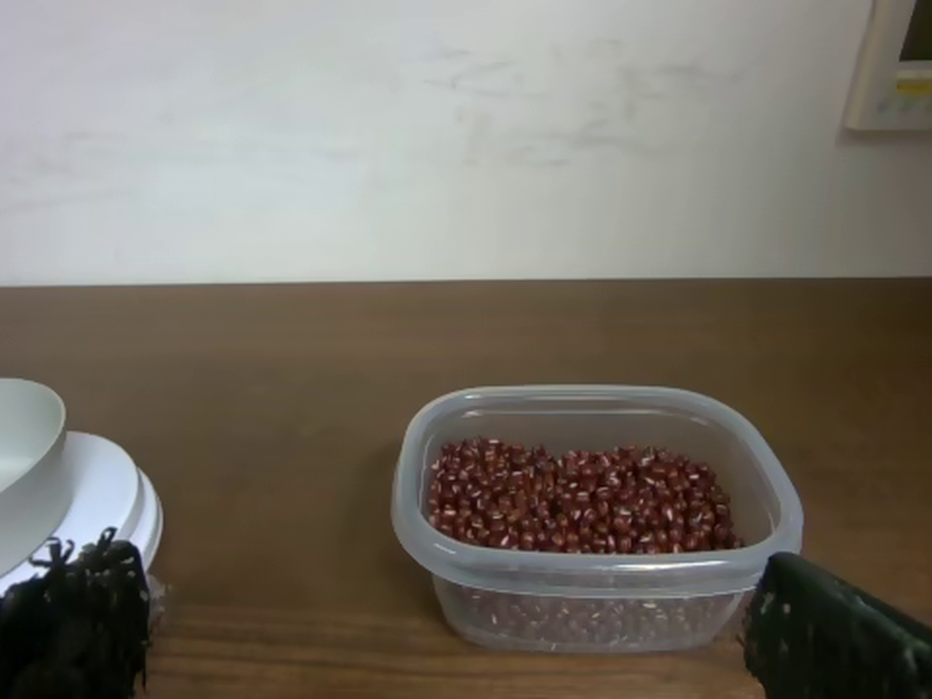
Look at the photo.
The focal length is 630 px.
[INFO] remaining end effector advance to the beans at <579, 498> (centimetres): 16
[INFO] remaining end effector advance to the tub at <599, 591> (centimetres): 10
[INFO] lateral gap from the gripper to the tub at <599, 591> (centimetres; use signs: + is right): +5
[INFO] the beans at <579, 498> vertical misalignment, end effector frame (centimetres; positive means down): +11
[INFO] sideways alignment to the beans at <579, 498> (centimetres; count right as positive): +5
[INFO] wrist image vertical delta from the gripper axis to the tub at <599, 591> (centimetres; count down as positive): +10
